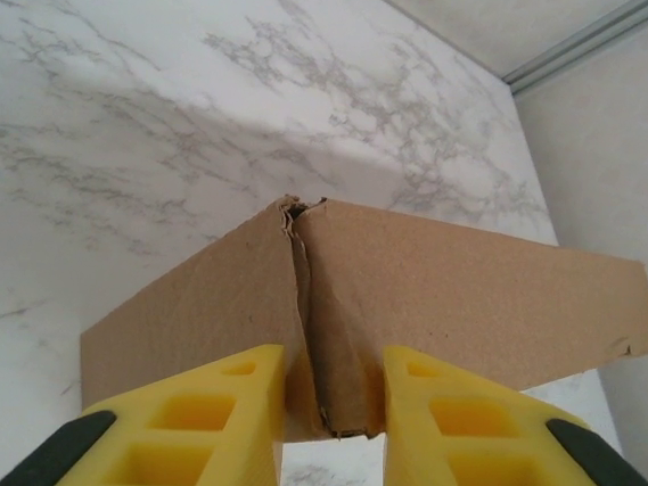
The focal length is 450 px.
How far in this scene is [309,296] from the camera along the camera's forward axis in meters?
0.099

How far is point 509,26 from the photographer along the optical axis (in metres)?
0.642

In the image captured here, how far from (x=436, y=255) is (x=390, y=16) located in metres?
0.466

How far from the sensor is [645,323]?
0.251 m

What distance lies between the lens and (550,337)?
6.46 inches

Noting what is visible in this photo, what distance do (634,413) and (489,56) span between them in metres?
0.561

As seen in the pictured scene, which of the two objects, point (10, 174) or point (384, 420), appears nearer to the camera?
point (384, 420)

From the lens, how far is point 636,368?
604mm

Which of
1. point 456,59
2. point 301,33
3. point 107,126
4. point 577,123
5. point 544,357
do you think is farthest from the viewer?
point 577,123

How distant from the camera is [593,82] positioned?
0.677 m

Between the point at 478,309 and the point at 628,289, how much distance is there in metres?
0.166

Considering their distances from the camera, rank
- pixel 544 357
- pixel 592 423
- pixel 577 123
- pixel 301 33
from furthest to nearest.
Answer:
1. pixel 577 123
2. pixel 592 423
3. pixel 301 33
4. pixel 544 357

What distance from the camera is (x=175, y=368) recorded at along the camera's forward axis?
0.132 meters

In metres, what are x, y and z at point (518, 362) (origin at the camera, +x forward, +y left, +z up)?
(0.143, -0.062, -0.038)

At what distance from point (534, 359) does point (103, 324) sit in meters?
0.163

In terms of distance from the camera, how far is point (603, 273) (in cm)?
22.7

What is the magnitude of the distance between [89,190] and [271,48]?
19.7 cm

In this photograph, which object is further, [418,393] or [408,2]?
[408,2]

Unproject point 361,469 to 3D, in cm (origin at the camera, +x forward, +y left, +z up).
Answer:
(28.5, -2.4, -14.4)

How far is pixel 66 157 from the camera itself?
221 mm

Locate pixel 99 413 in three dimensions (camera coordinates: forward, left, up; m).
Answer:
(0.065, 0.033, -0.025)

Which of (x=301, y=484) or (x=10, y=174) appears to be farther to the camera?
(x=301, y=484)

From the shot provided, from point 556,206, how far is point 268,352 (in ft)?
2.374
